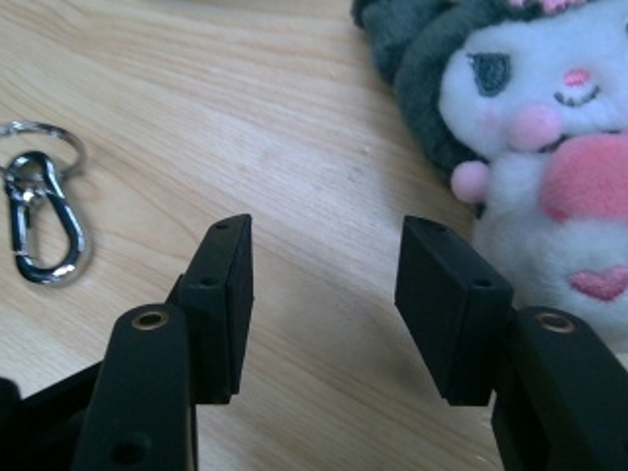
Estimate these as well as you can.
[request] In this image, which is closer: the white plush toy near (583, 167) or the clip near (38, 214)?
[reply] The white plush toy
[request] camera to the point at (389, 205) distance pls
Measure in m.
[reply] 0.134 m
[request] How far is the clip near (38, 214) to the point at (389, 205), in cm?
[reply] 11.5 cm
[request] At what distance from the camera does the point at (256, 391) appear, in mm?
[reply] 115 mm
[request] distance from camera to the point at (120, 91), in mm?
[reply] 155 mm
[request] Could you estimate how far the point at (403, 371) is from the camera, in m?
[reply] 0.116 m
